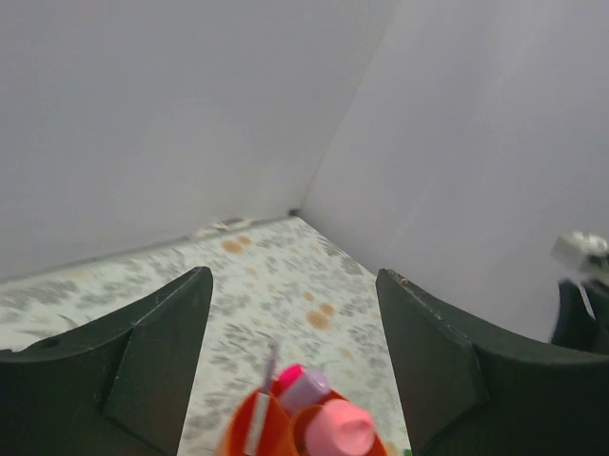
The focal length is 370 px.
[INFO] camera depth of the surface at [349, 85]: 77.7 cm
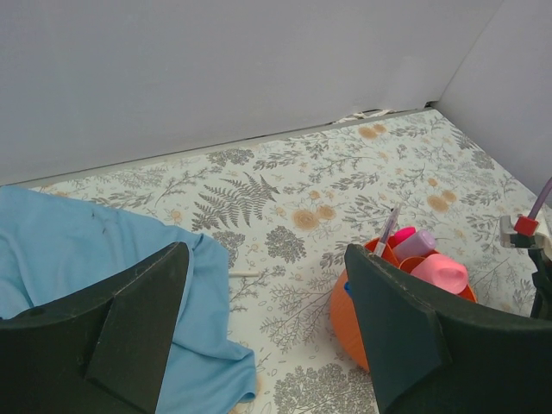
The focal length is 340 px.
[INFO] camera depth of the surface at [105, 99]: 46.2 cm
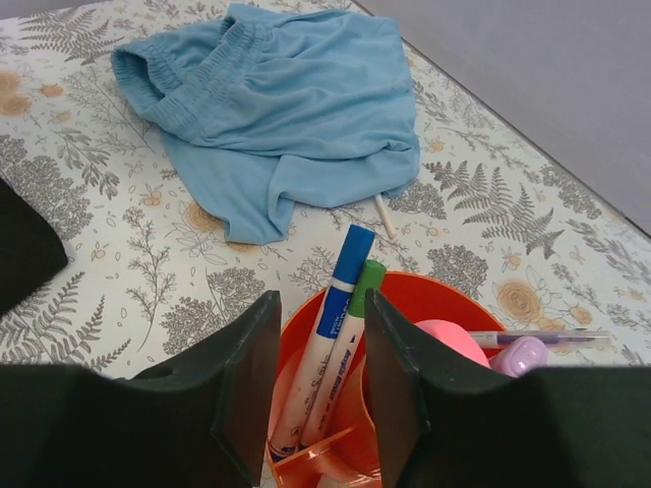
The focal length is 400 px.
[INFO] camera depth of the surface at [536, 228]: 40.3 cm
